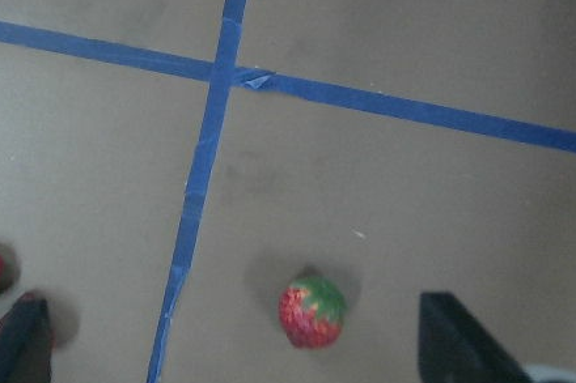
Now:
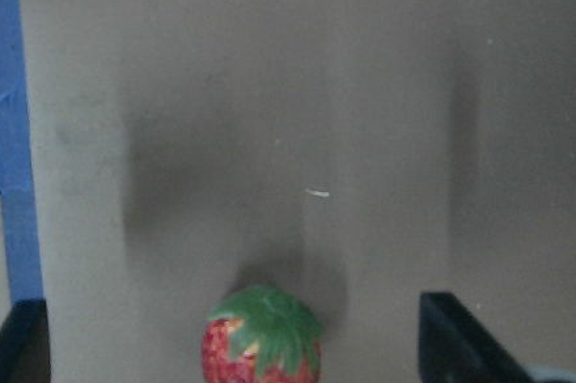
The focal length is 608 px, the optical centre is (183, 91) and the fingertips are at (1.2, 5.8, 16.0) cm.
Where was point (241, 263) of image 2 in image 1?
[307, 261]
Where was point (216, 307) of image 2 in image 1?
[294, 282]
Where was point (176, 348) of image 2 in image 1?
[258, 301]
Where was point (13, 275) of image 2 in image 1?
[179, 239]
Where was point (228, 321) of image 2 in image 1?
[301, 290]
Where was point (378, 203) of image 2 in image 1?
[390, 251]
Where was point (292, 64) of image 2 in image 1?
[364, 163]
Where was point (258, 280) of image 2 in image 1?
[316, 273]
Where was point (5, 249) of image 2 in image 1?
[179, 224]
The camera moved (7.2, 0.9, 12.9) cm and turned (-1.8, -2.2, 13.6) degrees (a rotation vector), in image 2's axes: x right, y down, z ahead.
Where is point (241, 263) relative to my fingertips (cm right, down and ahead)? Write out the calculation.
In image 1: (307, 261)
Lens distortion: small
Corrected for the turn = (307, 261) rotated by (1.8, 2.2, -13.6) degrees = (365, 206)
Parallax in x = 365 - 241 = 124 px
Pixels from centre = 365 - 183 = 182 px
Depth = (focal length · move right - pixels from centre · move ahead) / parallax = (608 · 7.2 - 182 · 12.9) / 124 = (4377.6 - 2347.8) / 124 = 2029.8 / 124 = 16.4 cm
Right of the camera = (x - centre x) · depth / focal length = (241 - 183) · 16.4 / 608 = 1.6 cm
Down from the camera = (y - centre y) · depth / focal length = (263 - 91) · 16.4 / 608 = 4.6 cm
Offset = (right, down, depth) - fingertips = (1.6, 4.6, 16.4) - (1.2, 5.8, 16.0) = (0.4, -1.2, 0.4) cm
Would closing now pinch that exact spot? maybe
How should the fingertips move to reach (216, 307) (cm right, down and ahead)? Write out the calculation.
In image 1: (294, 282)
Lens distortion: small
Corrected for the turn = (294, 282) rotated by (1.8, 2.2, -13.6) degrees = (357, 229)
Parallax in x = 357 - 216 = 141 px
Pixels from centre = 357 - 183 = 174 px
Depth = (focal length · move right - pixels from centre · move ahead) / parallax = (608 · 7.2 - 174 · 12.9) / 141 = (4377.6 - 2244.6) / 141 = 2133 / 141 = 15.1 cm
Right of the camera = (x - centre x) · depth / focal length = (216 - 183) · 15.1 / 608 = 0.8 cm
Down from the camera = (y - centre y) · depth / focal length = (307 - 91) · 15.1 / 608 = 5.4 cm
Offset = (right, down, depth) - fingertips = (0.8, 5.4, 15.1) - (1.2, 5.8, 16.0) = (-0.4, -0.4, -0.9) cm
Would closing now pinch that exact spot? yes
